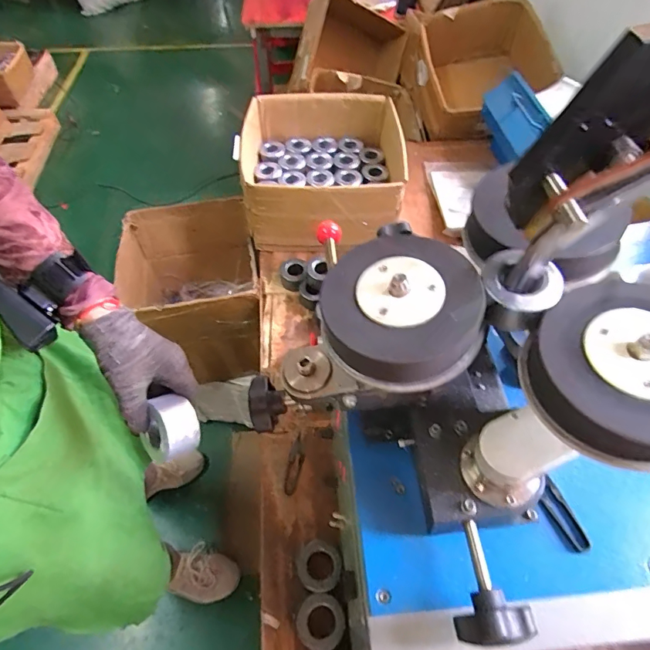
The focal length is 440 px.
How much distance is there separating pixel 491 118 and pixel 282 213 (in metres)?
0.607

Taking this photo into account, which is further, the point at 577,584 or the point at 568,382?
the point at 577,584

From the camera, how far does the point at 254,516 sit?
49.03 inches

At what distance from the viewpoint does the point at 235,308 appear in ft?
2.947

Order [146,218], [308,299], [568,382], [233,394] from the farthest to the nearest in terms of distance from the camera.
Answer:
[233,394], [146,218], [308,299], [568,382]

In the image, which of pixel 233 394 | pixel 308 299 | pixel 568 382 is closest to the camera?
pixel 568 382

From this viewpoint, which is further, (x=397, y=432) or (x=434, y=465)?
(x=397, y=432)

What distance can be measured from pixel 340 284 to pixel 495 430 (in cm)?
19.0

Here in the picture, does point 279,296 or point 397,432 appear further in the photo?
point 279,296

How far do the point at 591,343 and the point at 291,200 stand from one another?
2.094ft

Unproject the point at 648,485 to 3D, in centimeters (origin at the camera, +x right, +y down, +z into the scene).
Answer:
(34.1, 16.9, 45.8)

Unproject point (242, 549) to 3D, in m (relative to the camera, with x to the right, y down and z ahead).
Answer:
(-0.232, 0.627, 1.217)

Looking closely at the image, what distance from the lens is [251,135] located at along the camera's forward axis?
100.1 centimetres

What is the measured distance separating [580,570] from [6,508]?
0.556 m

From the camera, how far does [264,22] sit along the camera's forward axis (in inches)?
61.60

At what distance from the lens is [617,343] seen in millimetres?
310

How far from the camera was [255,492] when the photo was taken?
1.284m

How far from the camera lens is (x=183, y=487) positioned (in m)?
1.276

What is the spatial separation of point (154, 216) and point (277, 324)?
43.3 cm

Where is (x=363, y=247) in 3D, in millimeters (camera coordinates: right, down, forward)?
(35, -70, 395)

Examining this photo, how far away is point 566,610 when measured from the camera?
0.410 meters

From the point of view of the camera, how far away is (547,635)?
1.325ft

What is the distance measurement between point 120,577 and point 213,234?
0.831 meters
